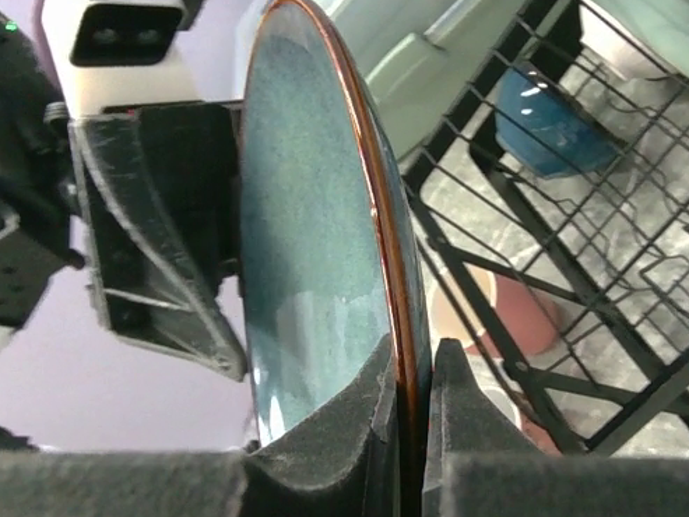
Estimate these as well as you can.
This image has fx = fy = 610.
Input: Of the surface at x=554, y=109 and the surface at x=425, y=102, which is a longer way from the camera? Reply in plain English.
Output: When the surface at x=554, y=109 and the surface at x=425, y=102 are compared by camera distance, the farther is the surface at x=425, y=102.
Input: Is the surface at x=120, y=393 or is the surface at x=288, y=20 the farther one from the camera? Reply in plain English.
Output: Of the pair the surface at x=120, y=393 and the surface at x=288, y=20, the one farther out is the surface at x=120, y=393.
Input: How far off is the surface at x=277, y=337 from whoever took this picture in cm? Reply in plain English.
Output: The range from the camera to the surface at x=277, y=337 is 25.8 cm.
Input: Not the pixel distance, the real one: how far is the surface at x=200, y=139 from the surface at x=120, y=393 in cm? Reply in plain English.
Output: The surface at x=200, y=139 and the surface at x=120, y=393 sit about 65.3 cm from each other.
